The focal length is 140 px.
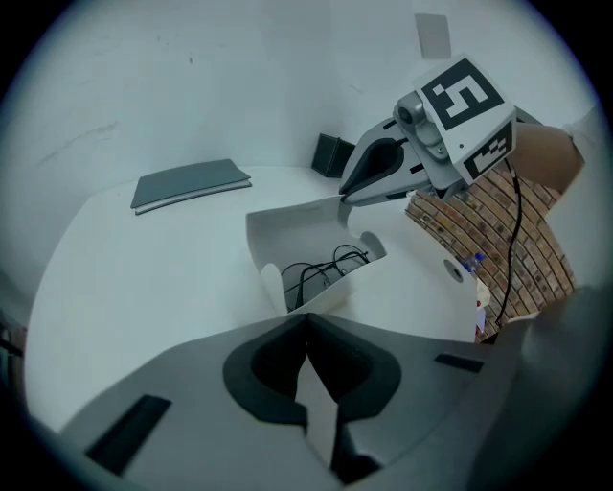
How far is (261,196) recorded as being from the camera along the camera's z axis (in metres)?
0.264

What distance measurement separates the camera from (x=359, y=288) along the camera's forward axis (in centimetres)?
16.6

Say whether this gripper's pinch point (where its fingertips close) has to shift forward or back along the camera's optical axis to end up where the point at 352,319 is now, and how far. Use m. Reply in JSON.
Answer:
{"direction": "forward", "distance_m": 0.026}

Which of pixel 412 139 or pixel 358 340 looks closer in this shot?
pixel 358 340

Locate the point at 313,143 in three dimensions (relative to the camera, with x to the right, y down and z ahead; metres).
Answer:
(0.023, -0.341, 0.428)

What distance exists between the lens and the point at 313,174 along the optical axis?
1.447 feet

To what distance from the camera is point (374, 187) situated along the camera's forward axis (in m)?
0.148

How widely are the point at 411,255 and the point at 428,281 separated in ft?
0.202

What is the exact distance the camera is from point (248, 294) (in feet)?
0.427

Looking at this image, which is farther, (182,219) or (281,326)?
(182,219)

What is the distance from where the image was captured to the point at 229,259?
15.1cm

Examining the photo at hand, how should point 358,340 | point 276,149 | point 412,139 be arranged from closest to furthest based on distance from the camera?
point 358,340 → point 412,139 → point 276,149

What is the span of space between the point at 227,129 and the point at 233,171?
0.124 meters

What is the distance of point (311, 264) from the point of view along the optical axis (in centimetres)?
17.0

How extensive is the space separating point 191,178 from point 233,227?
0.553 feet

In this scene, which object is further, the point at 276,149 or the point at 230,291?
the point at 276,149

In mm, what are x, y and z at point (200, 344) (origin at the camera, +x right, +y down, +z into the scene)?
(-51, 48, 51)

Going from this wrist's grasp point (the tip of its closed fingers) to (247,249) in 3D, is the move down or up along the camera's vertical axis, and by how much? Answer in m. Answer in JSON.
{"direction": "up", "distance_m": 0.047}

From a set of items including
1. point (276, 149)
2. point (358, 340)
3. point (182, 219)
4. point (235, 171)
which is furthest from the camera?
point (276, 149)

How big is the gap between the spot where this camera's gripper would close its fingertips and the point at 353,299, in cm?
6.4

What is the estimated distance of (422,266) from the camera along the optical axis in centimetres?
23.8

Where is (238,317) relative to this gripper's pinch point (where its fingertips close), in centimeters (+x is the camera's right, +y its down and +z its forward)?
(-6.8, 1.1, 0.2)

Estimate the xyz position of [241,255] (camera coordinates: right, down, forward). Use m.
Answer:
(-0.076, 0.013, 0.160)

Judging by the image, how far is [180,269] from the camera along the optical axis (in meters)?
0.124

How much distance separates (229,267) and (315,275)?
96 millimetres

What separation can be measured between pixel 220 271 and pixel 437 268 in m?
0.388

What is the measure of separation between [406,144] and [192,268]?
26.1 centimetres
